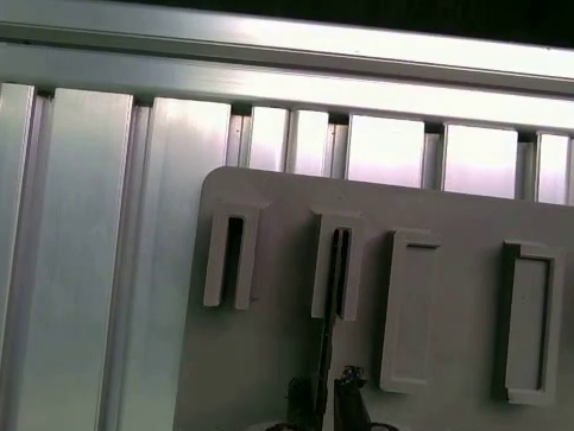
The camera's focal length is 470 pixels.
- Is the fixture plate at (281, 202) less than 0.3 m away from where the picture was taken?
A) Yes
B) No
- A)
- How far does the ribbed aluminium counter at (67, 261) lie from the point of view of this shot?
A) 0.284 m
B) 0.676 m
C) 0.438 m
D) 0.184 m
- D)
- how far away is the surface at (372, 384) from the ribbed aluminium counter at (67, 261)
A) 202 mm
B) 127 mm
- B)
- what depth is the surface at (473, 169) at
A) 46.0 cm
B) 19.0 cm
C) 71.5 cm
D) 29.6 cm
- B)
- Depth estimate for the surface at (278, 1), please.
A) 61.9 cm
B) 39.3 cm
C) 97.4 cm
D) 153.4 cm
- C)
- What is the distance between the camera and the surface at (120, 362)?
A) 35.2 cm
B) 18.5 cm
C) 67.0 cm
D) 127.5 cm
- B)
